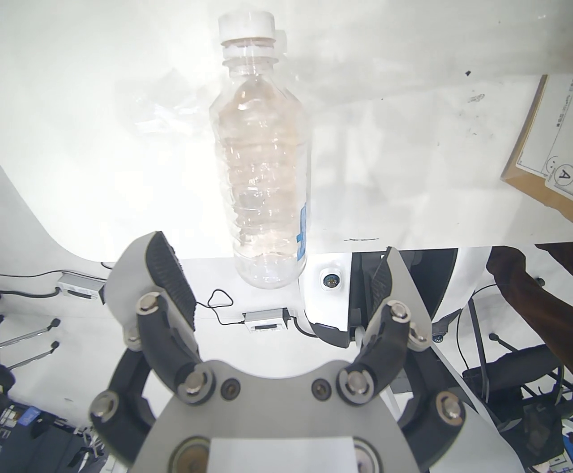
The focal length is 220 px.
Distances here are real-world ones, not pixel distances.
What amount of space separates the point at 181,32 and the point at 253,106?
0.261ft

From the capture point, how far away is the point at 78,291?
1.154m

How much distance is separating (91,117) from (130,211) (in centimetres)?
8.6

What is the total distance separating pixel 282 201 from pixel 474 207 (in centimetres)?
19.6

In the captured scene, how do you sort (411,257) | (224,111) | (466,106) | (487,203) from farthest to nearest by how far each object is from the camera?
(411,257), (487,203), (466,106), (224,111)

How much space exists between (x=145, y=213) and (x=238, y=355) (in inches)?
61.45

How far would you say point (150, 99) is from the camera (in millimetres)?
159

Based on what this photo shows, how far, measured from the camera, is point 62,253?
108.2 cm

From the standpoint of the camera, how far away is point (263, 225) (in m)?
0.167

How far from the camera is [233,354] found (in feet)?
4.916

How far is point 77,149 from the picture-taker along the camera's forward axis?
180 millimetres

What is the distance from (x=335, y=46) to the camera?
0.455 feet

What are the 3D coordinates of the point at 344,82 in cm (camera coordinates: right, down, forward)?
(4.8, -11.3, 15.0)

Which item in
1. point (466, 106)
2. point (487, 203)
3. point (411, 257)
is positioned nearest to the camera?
point (466, 106)

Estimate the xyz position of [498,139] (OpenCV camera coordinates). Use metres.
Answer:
(0.186, -0.084, 0.166)

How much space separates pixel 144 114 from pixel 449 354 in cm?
211.9

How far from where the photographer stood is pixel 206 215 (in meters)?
0.215

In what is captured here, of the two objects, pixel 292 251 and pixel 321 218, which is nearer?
pixel 292 251

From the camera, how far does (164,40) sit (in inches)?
5.43

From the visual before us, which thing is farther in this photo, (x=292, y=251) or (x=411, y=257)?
(x=411, y=257)

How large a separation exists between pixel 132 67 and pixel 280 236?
0.545 ft

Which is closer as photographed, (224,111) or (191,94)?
(224,111)

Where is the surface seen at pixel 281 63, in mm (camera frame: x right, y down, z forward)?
(2, -121, 144)
